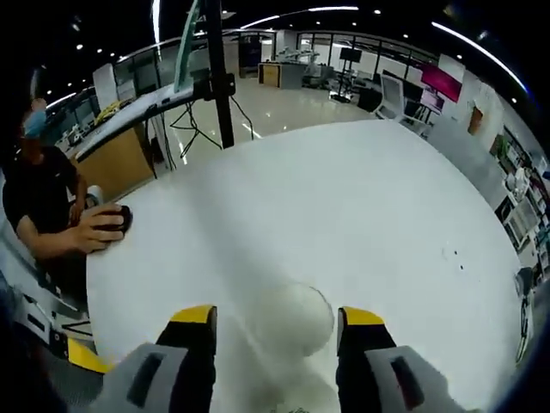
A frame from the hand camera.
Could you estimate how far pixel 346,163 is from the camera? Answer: 35.5 centimeters
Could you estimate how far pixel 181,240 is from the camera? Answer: 22.9 centimeters
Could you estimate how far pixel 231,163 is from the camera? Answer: 34.0 centimeters
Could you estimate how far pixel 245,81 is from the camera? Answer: 434.1 centimeters
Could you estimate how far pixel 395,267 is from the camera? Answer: 21.1 centimeters
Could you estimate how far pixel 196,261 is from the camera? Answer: 21.1 centimeters
